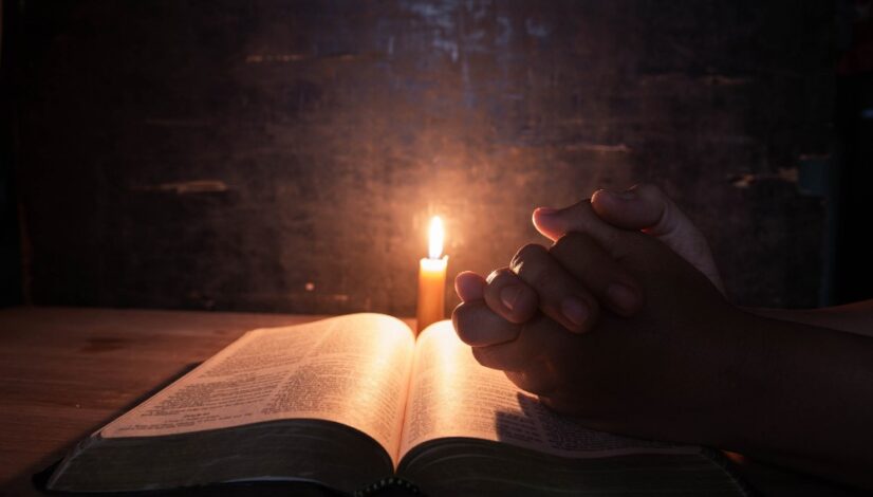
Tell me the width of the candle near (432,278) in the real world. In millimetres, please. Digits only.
13
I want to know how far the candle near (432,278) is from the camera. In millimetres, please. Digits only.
347
